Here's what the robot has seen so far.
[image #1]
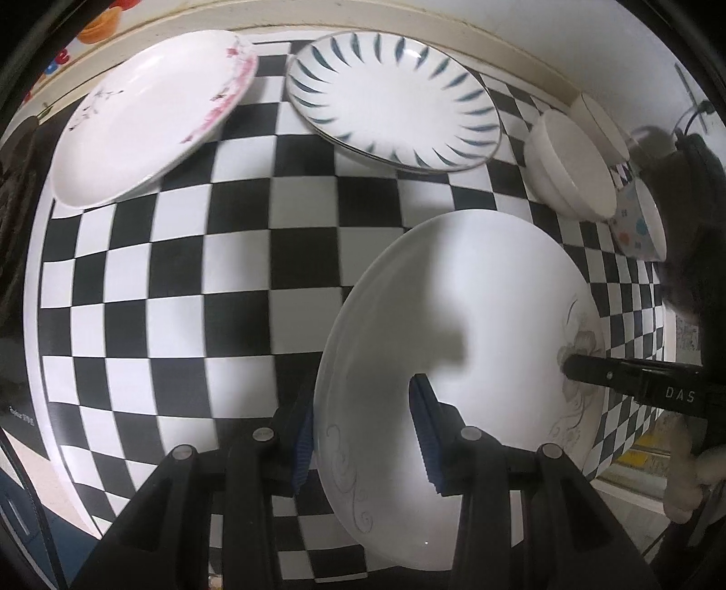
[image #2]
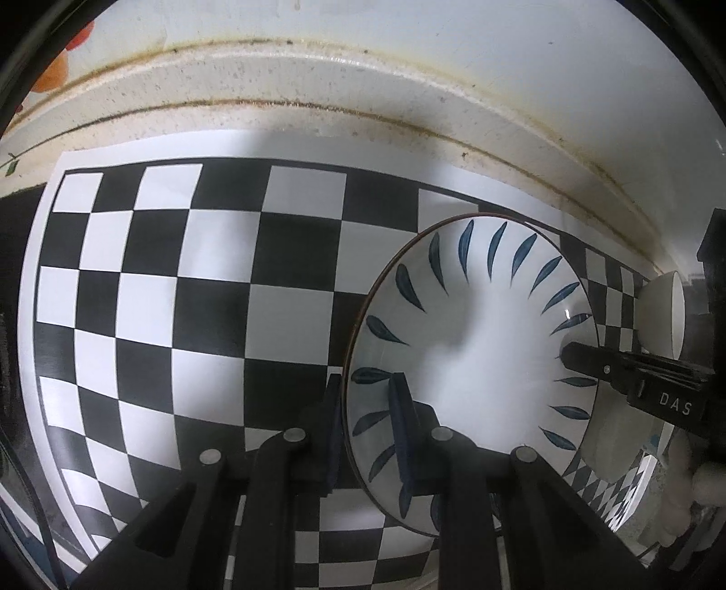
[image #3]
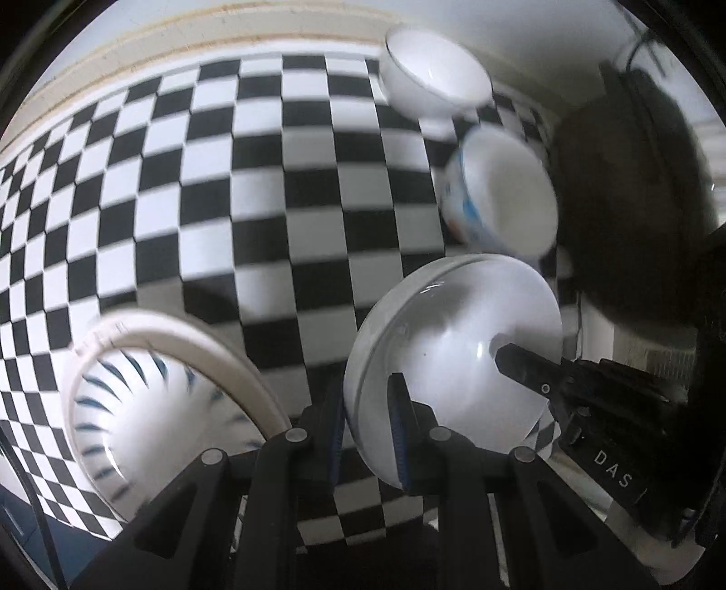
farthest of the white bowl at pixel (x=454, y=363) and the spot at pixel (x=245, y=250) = spot at pixel (x=245, y=250)
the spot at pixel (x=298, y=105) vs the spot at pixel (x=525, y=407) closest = spot at pixel (x=525, y=407)
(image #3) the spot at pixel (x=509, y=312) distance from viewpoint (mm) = 153
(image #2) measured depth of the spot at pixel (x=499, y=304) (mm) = 151
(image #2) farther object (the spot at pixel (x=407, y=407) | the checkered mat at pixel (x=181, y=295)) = checkered mat at pixel (x=181, y=295)
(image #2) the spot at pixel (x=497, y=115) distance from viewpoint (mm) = 135
